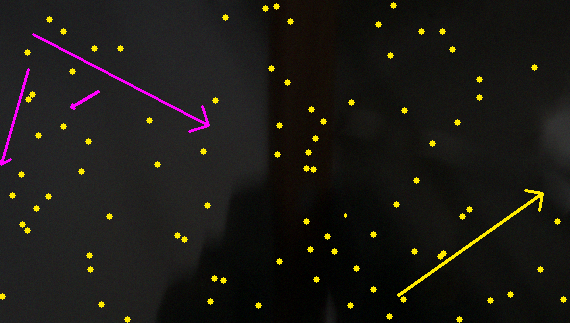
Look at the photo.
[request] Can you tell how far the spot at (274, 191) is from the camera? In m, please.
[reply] around 0.089 m
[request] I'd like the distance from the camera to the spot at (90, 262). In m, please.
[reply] around 0.204 m
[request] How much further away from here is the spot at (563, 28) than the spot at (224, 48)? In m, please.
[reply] around 0.050 m
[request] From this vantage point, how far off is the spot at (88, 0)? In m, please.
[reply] around 0.281 m
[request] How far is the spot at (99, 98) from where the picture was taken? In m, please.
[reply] around 0.248 m
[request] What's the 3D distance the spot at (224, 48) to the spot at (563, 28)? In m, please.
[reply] around 0.246 m
